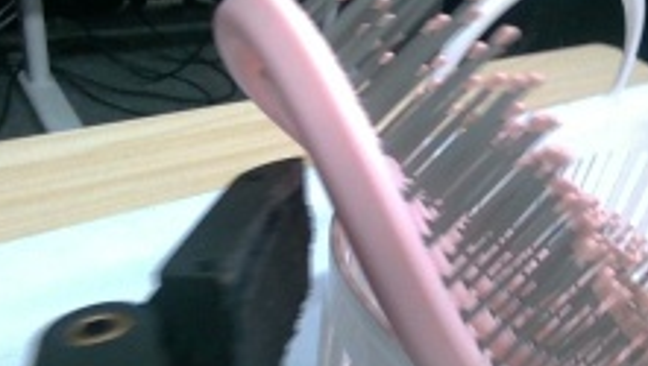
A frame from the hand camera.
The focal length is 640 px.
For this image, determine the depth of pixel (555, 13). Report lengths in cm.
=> 150.2 cm
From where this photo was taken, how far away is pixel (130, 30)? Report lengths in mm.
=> 1886 mm
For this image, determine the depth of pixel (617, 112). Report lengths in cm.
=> 20.1 cm
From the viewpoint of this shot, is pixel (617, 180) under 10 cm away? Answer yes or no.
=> no
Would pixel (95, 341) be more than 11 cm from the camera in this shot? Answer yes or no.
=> no
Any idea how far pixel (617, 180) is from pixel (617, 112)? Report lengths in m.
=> 0.033 m
